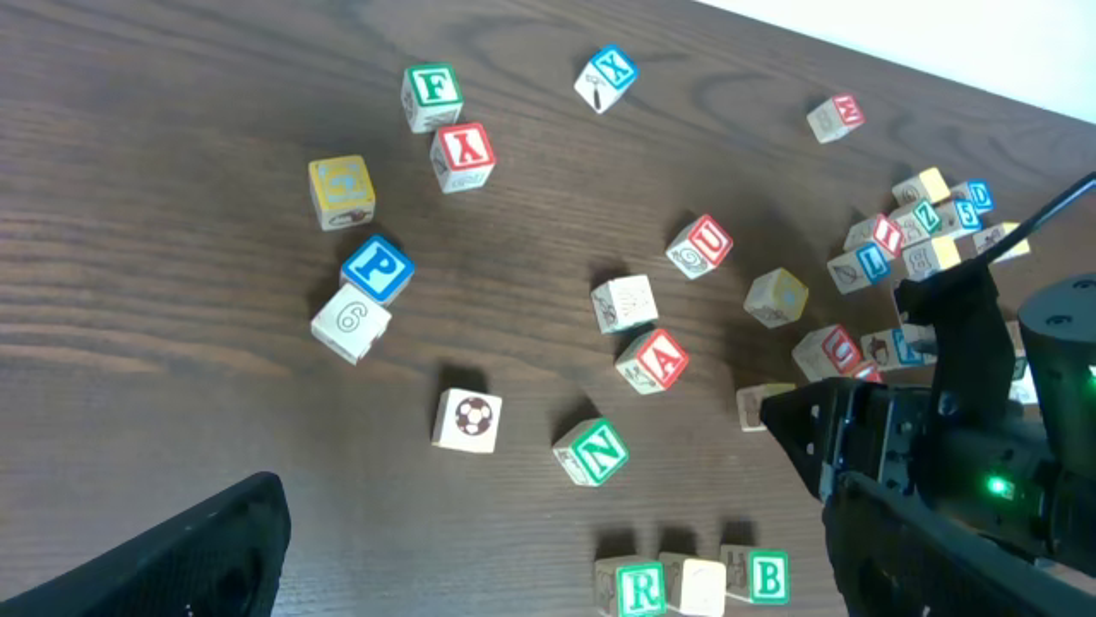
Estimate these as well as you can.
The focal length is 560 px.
Q: If the photo were cut vertically halfway between the pale cube @ (702, 245) and the pale block @ (470, 410), would the pale cube @ (702, 245) be on the left or right piece?
A: right
Q: Rotate this picture by 180°. Which side is the pale block @ (470, 410) on relative to the pale cube @ (702, 245), right or left?
A: right
